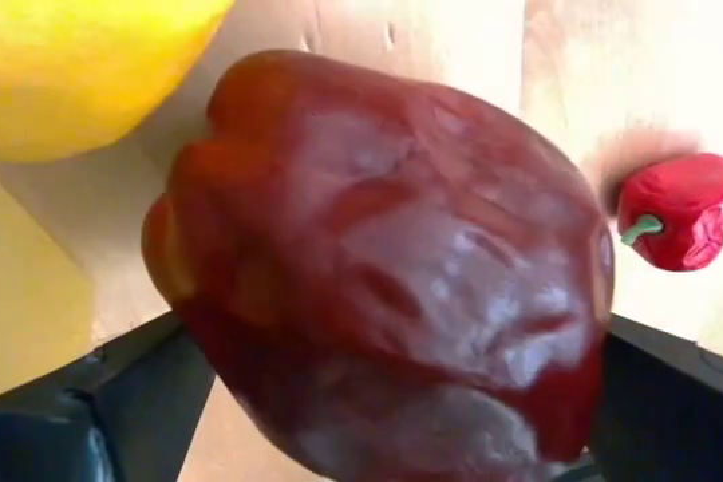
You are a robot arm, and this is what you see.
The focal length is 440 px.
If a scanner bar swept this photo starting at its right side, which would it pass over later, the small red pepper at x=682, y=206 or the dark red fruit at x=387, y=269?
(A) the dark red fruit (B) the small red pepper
(A)

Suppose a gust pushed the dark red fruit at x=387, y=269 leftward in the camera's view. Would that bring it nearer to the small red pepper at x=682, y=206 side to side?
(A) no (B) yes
(A)

